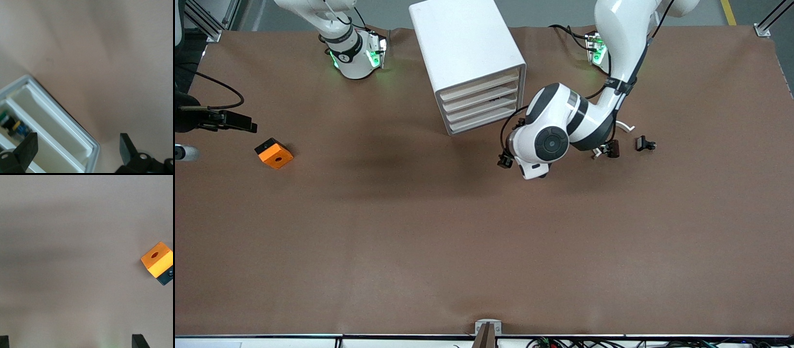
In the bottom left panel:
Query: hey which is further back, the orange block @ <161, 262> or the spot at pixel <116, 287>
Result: That would be the spot at pixel <116, 287>.
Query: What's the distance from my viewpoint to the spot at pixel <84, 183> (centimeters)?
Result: I'd estimate 50cm.
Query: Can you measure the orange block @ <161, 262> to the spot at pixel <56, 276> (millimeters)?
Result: My estimate is 283mm.
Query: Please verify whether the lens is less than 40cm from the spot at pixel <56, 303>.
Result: Nope
